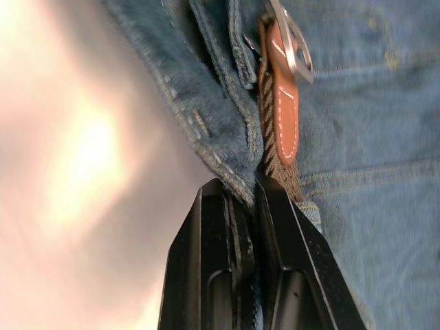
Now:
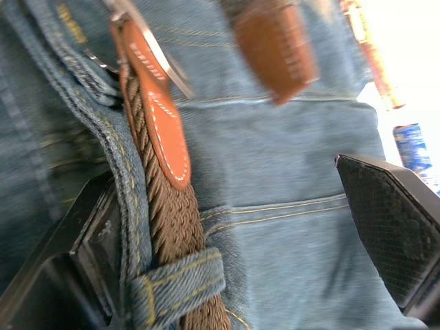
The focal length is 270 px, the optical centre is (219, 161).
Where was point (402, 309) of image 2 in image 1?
on the gripper
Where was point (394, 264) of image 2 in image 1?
on the gripper
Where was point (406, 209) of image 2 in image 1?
on the gripper
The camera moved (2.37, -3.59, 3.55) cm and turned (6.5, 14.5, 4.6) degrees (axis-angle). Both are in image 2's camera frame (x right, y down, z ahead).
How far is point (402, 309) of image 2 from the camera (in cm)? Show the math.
Same point in image 1: it moves with the camera, so can't triangulate
Depth ~ 6.8 cm
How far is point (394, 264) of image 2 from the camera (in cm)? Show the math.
Same point in image 1: it moves with the camera, so can't triangulate
Depth ~ 7.1 cm
